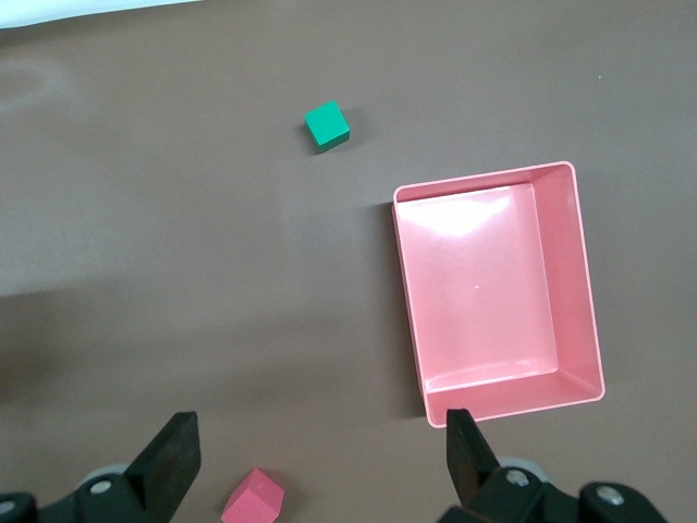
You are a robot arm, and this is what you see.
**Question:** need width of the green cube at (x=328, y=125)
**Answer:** ~5.0 cm

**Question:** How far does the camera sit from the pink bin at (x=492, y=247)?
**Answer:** ~64.7 cm

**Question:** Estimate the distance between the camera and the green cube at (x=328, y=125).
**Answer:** ~59.0 cm

